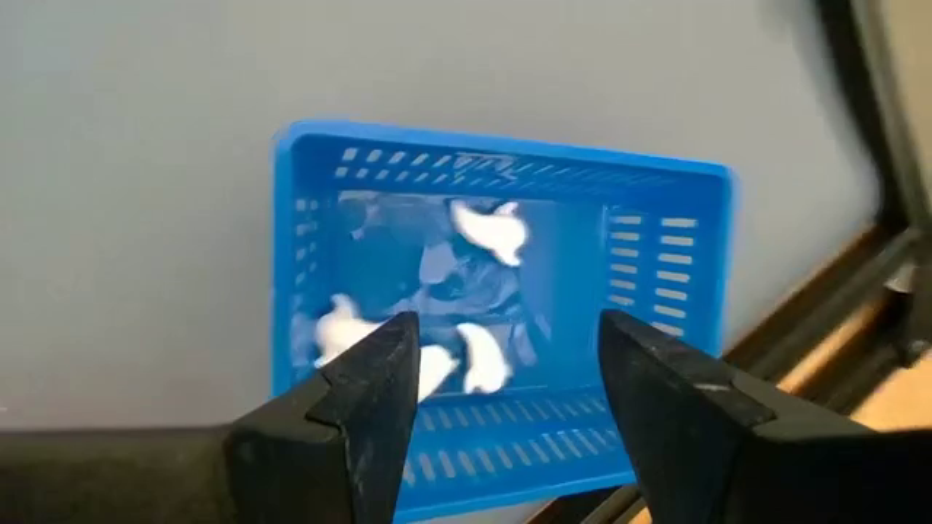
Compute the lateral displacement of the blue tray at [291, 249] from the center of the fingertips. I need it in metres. 0.055 metres left
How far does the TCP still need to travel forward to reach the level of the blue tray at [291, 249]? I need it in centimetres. 1.9 centimetres
